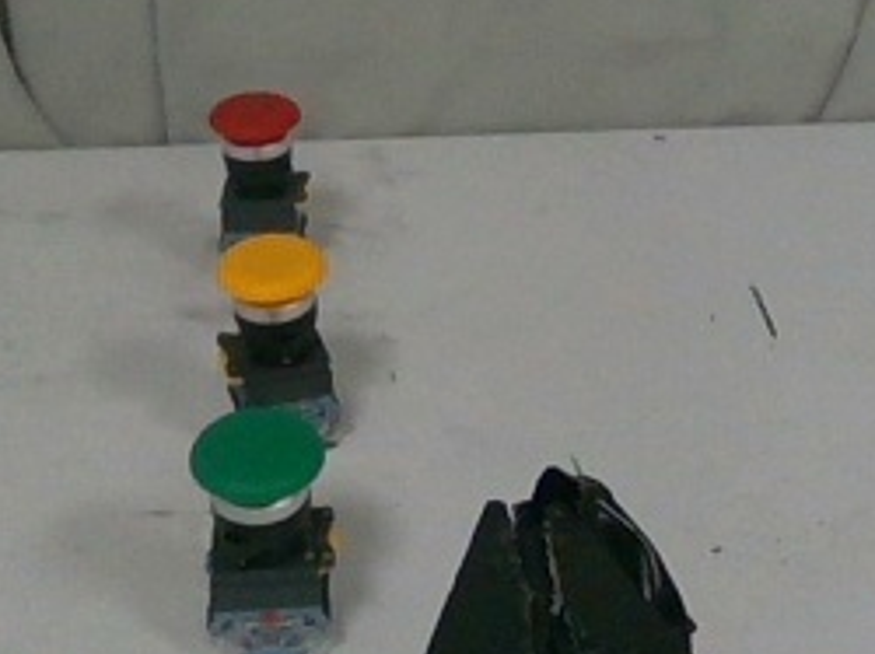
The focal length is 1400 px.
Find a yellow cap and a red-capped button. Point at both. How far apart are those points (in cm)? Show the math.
Yellow cap: at (267, 271), depth ≈ 47.3 cm
Red-capped button: at (253, 120), depth ≈ 57.6 cm
Gap across the image ≈ 5.9 cm
Depth gap = 57.6 − 47.3 = 10.3 cm
Total distance = √(gap across the image² + depth gap²) = √(5.9² + 10.3²) = 11.9 cm
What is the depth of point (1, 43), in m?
0.668
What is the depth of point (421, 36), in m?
0.673
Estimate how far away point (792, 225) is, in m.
0.634
